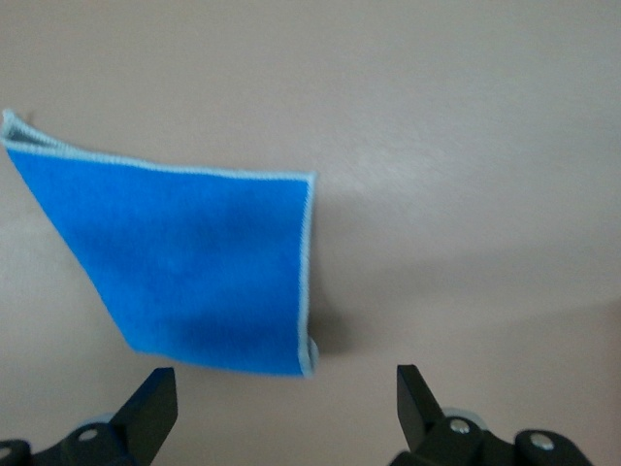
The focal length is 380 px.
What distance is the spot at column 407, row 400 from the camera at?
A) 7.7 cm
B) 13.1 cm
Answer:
B)
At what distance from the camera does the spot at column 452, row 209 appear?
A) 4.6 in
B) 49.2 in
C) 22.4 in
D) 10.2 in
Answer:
D)
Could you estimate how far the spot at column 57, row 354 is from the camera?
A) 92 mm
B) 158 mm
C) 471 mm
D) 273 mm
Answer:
D)
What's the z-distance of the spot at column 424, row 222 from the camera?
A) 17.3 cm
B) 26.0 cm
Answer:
B)
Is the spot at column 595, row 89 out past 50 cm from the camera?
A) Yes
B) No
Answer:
B)
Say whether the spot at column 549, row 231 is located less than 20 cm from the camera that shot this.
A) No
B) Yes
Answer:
A)
